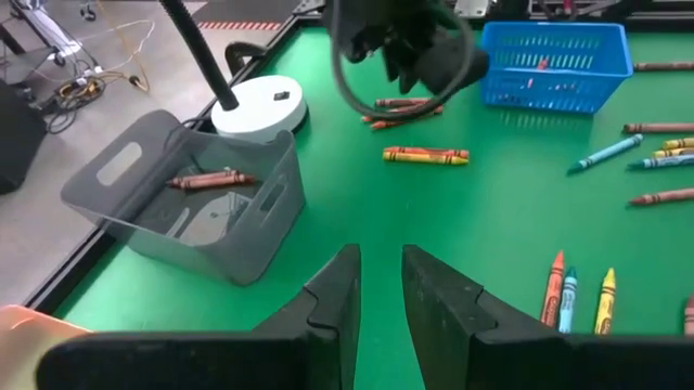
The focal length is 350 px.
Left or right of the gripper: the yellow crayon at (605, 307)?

Right.

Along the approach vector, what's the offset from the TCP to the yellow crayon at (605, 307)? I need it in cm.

11.9 cm.

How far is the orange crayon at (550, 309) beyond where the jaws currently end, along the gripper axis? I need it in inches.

4.8 in.

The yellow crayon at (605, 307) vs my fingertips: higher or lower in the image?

Lower.

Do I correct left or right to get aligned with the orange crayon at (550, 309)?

Right.

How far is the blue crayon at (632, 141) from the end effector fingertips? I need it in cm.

37.8 cm.

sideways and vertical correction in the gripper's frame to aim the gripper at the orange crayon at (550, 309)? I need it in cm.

Right 14.0 cm; down 11.3 cm.

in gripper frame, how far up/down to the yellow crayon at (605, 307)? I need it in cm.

Down 10.9 cm.

